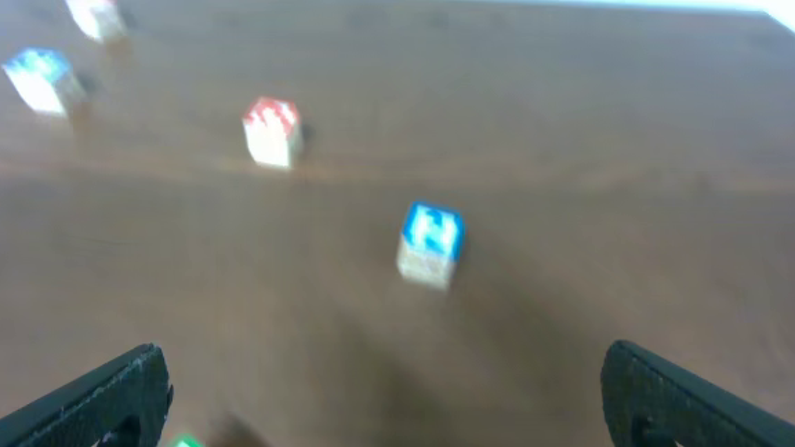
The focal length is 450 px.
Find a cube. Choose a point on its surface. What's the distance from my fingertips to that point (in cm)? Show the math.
Where the fingertips would meet: at (377, 380), depth ≈ 9.5 cm
Cube: at (432, 231), depth ≈ 25.3 cm
Forward = object depth - fingertip depth = 25.3 - 9.5 = 15.8 cm
Right of the fingertips ≈ 3.1 cm
Down from the fingertips ≈ -2.6 cm
Straight-line distance = √(forward² + right² + down²) = √(15.8² + 3.1² + (-2.6)²) = 16.3 cm
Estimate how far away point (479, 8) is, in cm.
52.8
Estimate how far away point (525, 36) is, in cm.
48.8
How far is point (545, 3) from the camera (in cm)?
55.2
